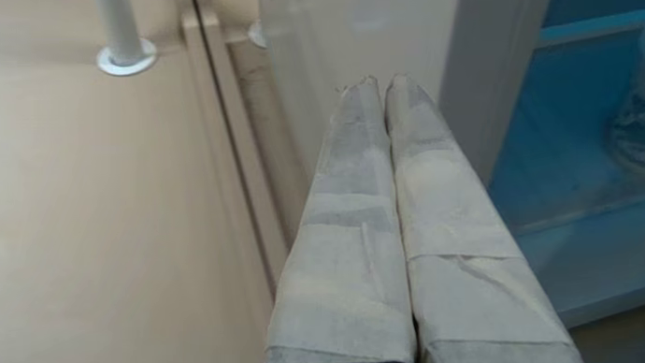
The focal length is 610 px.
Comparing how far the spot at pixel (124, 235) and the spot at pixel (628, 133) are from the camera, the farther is the spot at pixel (124, 235).
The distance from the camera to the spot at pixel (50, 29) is 66 cm.
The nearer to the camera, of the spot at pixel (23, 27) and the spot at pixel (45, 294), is the spot at pixel (45, 294).
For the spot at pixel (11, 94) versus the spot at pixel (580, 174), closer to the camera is the spot at pixel (580, 174).
